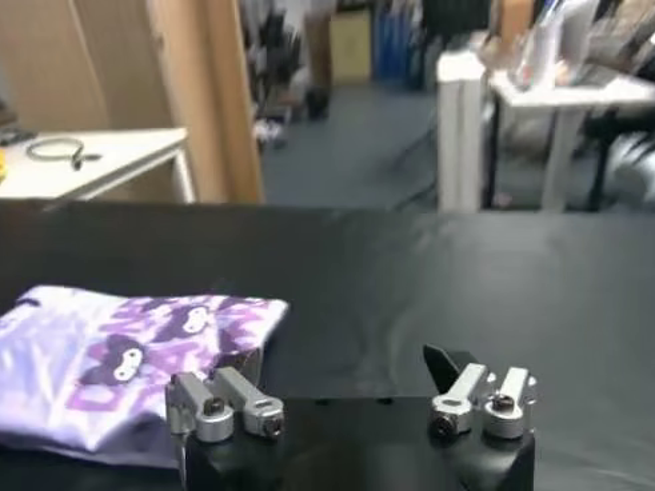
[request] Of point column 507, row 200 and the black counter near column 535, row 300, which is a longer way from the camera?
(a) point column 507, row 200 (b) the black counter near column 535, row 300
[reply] (a) point column 507, row 200
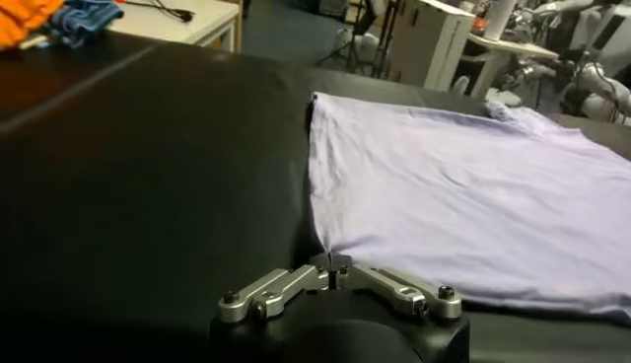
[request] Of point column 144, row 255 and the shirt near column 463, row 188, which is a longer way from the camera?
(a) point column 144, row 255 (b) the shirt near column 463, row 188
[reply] (b) the shirt near column 463, row 188
